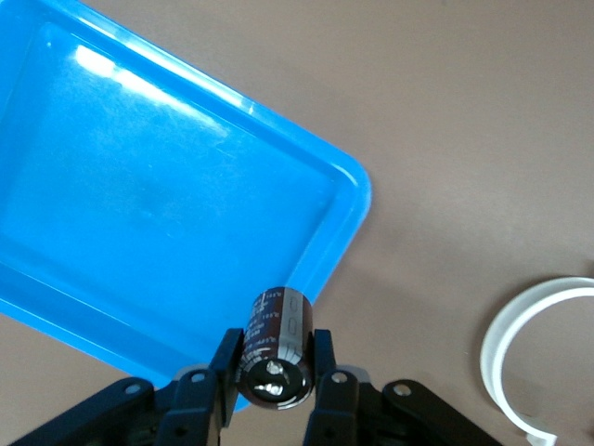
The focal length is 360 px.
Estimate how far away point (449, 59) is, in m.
0.30
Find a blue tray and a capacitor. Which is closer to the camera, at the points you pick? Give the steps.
Blue tray: pixel (161, 199), depth ≈ 32.3 cm
Capacitor: pixel (275, 367), depth ≈ 13.0 cm
Depths: 13.0 < 32.3
Answer: capacitor
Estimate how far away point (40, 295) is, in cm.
32.9
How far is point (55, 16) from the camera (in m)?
0.28
